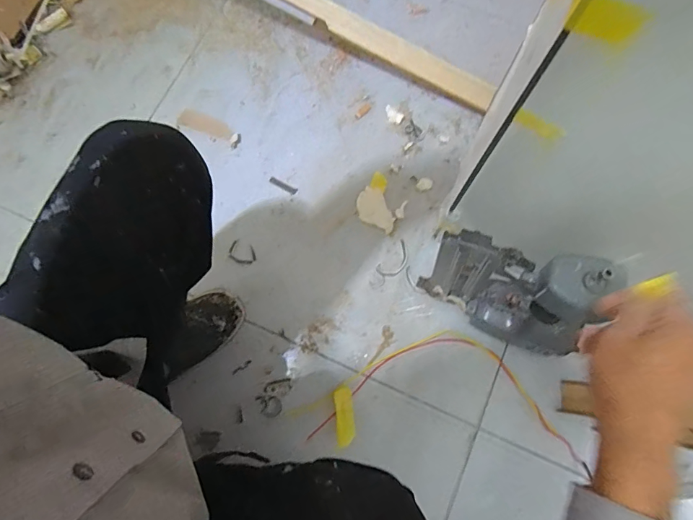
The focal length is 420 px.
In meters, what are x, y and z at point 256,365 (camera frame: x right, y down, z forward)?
(-0.151, 0.178, 0.701)

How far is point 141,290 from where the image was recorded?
0.451m

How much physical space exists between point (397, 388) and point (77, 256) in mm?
503

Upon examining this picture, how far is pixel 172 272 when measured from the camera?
452mm

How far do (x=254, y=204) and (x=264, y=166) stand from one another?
0.075 meters

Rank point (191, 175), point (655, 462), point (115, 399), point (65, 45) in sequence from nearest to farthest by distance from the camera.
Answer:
point (655, 462) → point (115, 399) → point (191, 175) → point (65, 45)

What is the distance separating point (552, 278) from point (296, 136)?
0.532 m

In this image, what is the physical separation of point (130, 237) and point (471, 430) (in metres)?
0.578

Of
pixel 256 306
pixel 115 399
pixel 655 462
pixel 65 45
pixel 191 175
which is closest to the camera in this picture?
pixel 655 462

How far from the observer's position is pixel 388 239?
751 mm

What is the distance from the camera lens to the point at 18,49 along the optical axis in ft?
2.586

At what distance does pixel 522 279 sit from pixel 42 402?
48.1cm

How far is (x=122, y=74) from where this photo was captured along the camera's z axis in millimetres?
828

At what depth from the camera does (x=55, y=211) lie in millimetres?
368

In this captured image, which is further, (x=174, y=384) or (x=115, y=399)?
(x=174, y=384)

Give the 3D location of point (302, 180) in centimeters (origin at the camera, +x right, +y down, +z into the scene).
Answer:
(-8.2, -14.8, 77.8)

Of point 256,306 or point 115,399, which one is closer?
point 115,399

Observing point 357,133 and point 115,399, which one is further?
point 357,133

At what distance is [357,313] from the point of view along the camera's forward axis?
72.7cm

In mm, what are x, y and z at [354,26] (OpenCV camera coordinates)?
(14, -435, 777)

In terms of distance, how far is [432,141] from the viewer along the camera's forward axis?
0.792 meters

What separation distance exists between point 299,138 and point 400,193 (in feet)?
0.730

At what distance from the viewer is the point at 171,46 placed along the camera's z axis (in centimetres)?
84.3
